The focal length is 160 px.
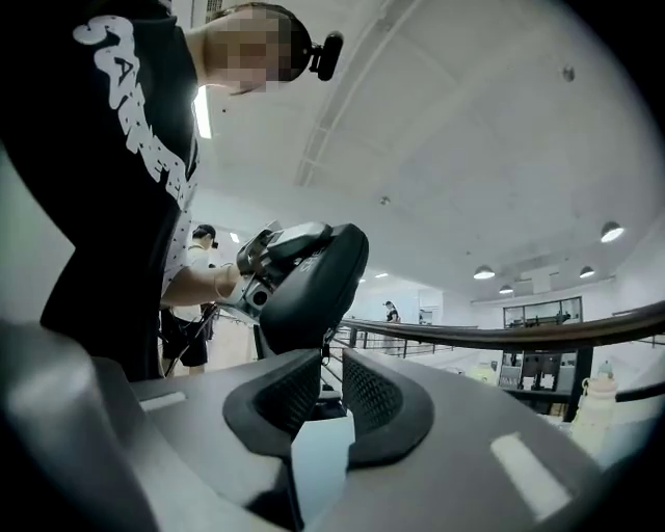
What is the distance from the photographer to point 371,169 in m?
2.599

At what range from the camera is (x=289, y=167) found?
261.2 centimetres

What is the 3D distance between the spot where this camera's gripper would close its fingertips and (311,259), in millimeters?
70

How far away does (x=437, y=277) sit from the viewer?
426.0cm

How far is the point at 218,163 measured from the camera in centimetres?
238.7

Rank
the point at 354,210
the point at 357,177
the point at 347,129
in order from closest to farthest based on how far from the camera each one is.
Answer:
the point at 347,129, the point at 357,177, the point at 354,210

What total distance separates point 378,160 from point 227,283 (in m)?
3.082

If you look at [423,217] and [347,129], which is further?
[423,217]

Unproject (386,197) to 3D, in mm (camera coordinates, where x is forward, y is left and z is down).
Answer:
(2402, -888, -1203)

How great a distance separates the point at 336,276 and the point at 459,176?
364.5cm

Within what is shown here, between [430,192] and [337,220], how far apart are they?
6.844 feet

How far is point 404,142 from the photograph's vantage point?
77.99 inches

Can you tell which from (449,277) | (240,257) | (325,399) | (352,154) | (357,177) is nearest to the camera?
(240,257)

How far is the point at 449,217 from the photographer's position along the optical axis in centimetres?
325.6

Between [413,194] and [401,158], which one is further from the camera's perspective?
[413,194]

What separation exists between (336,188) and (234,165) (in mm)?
2215

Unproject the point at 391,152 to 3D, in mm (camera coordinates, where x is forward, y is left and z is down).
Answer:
(2192, -988, -1994)

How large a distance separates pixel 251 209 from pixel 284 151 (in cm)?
124.4

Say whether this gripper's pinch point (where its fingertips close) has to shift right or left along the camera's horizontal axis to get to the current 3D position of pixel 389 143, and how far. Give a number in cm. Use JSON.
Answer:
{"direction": "right", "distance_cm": 92.3}

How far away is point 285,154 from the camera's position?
7.661 feet

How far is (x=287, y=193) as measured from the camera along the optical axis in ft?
9.758

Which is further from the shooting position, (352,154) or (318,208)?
(318,208)

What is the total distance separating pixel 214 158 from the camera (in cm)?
223.5

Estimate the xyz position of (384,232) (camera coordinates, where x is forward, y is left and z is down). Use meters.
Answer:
(3.610, -1.259, -0.912)

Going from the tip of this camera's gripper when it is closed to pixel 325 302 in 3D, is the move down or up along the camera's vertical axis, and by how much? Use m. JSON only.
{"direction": "up", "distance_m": 0.029}

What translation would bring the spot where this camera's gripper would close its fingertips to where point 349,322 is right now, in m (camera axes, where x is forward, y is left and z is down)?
(1.353, -0.170, 0.453)

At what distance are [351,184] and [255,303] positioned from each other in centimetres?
339.8
